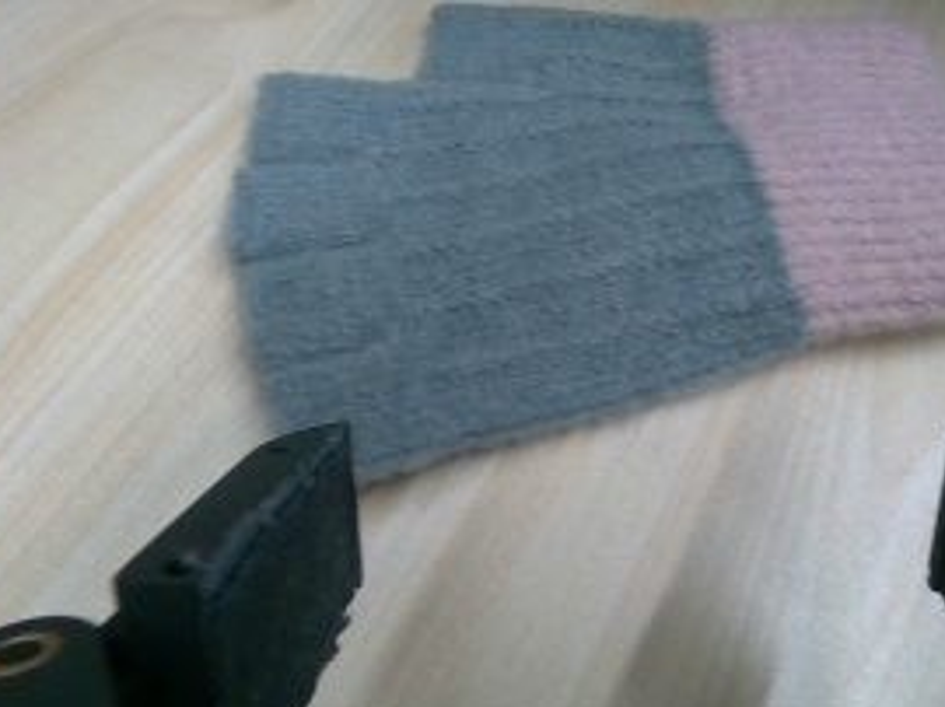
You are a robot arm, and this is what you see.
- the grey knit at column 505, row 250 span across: 10.3 cm
